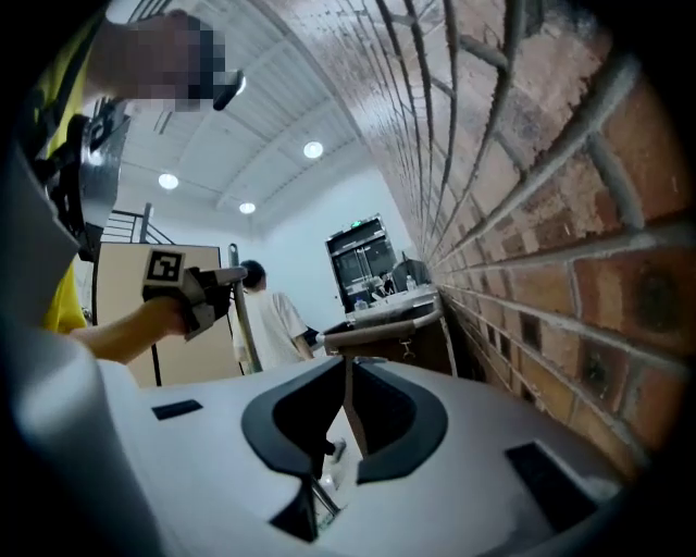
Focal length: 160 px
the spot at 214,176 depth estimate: 11.1ft
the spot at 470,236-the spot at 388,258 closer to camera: the spot at 470,236
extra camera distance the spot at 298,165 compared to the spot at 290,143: 2.9ft
